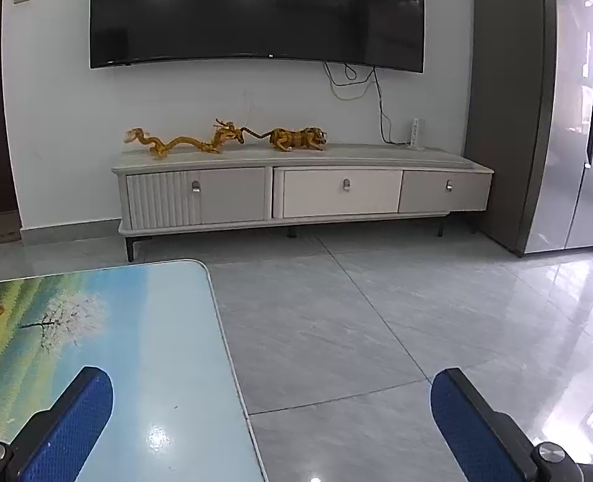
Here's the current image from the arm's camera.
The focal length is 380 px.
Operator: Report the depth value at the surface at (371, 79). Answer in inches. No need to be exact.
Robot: 70
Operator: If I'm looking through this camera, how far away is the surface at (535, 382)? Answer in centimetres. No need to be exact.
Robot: 94
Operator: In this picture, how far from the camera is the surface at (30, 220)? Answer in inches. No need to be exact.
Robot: 62
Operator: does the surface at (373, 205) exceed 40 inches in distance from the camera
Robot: yes
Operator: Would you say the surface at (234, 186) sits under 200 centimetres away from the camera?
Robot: yes
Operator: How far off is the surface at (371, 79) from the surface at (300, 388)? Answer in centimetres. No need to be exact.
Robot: 150
